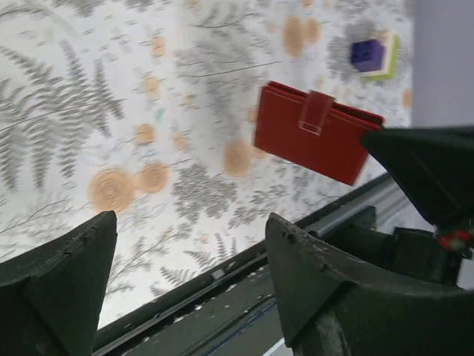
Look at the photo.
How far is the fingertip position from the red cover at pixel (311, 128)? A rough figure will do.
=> The gap is 169 millimeters.
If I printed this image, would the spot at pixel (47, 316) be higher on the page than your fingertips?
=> No.
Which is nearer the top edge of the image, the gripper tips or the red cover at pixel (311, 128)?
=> The red cover at pixel (311, 128) is nearer the top of the image than the gripper tips.
